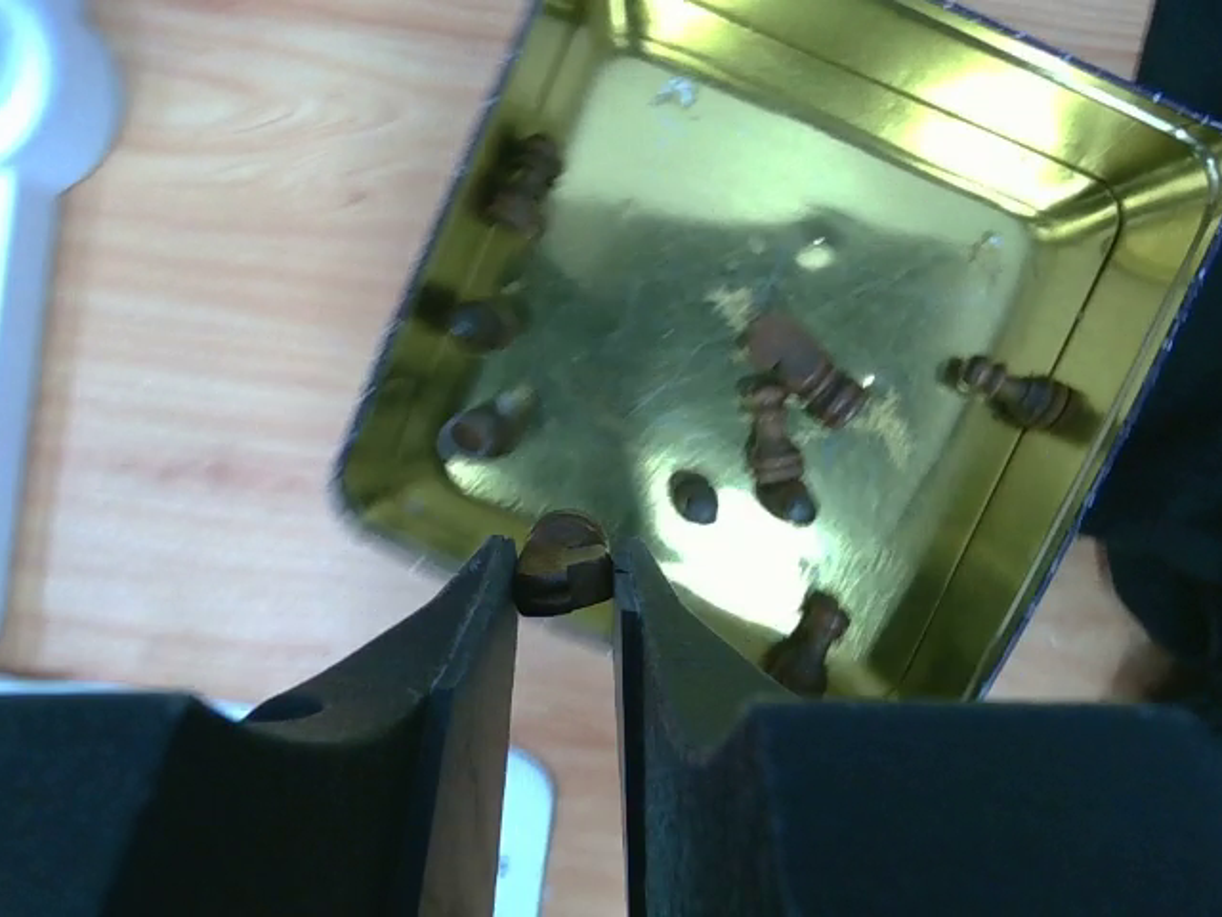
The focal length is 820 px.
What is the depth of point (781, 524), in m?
0.250
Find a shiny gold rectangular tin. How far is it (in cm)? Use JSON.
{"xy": [852, 163], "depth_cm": 24.0}
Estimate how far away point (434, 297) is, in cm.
21.3
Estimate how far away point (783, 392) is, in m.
0.231
